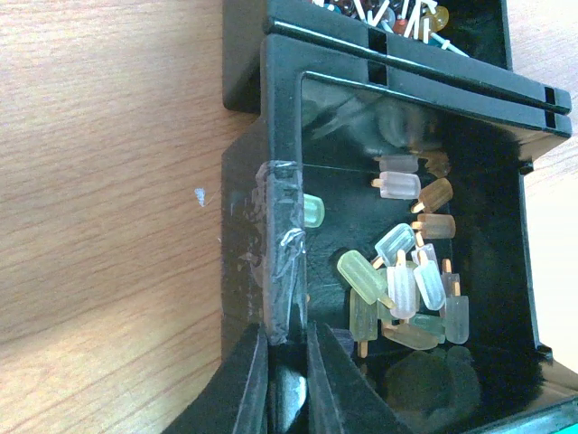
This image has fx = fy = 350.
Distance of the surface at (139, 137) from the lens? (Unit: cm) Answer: About 14.7cm from the camera.
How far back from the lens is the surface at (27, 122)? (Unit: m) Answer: It's roughly 0.130m from the lens.
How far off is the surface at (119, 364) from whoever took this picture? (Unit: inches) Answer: Approximately 5.3in.
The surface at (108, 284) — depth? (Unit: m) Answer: I'd say 0.136m.
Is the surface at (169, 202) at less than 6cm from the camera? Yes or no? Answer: no
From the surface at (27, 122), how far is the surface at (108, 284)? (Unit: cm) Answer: They're about 6.7cm apart.
